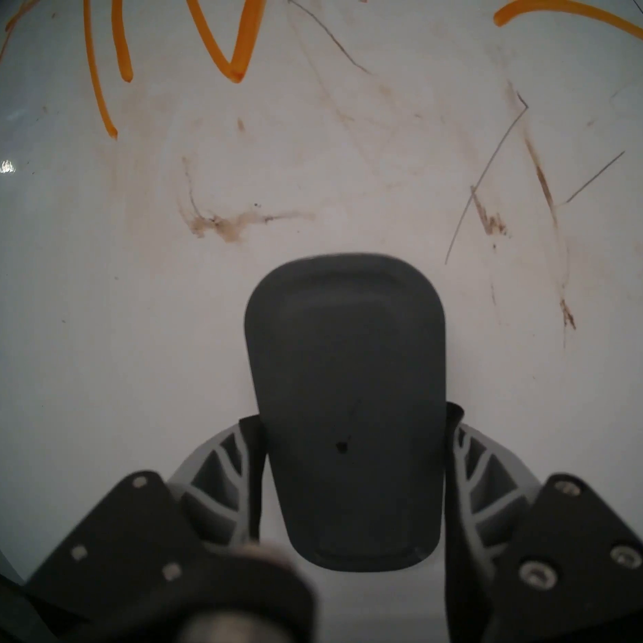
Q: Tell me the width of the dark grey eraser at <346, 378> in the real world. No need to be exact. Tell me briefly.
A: Looks like 6 centimetres.
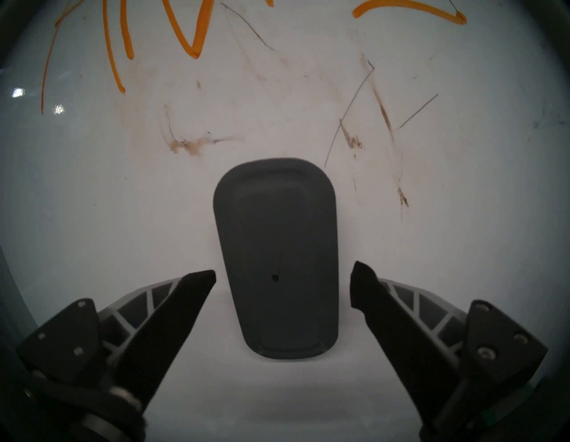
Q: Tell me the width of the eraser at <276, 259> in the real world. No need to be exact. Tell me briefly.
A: Looks like 6 centimetres.
